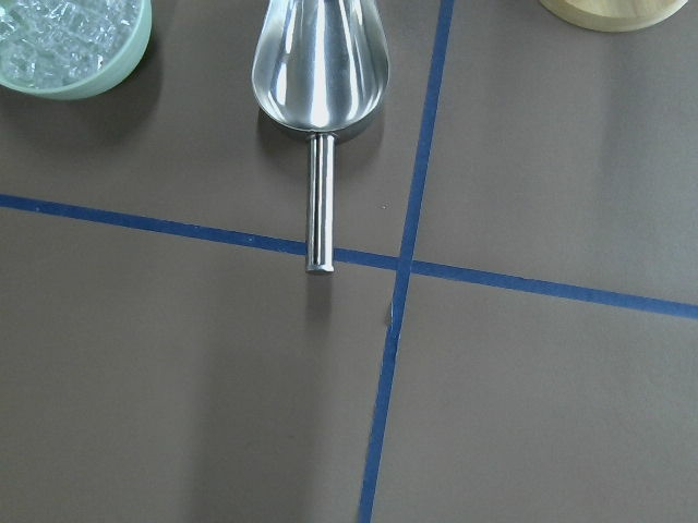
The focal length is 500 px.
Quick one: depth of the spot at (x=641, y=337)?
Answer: About 0.367 m.
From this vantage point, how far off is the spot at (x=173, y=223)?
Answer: About 0.386 m.
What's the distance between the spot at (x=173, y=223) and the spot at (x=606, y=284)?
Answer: About 0.327 m.
